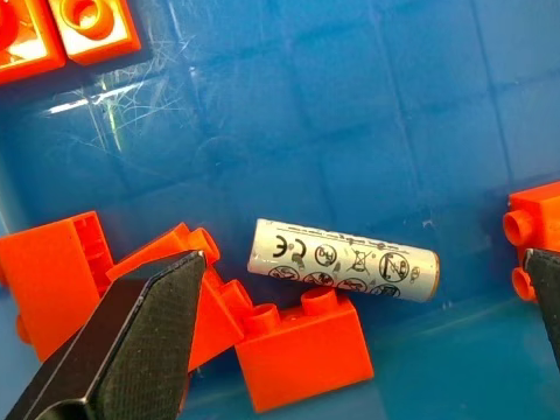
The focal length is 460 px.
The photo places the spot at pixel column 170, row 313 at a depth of 8.3 cm.
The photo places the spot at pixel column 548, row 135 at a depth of 14.5 cm.
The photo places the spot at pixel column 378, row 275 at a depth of 13.3 cm.
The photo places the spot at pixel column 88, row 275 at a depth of 11.7 cm.
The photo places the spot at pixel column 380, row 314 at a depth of 14.4 cm.
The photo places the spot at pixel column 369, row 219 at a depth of 14.2 cm.
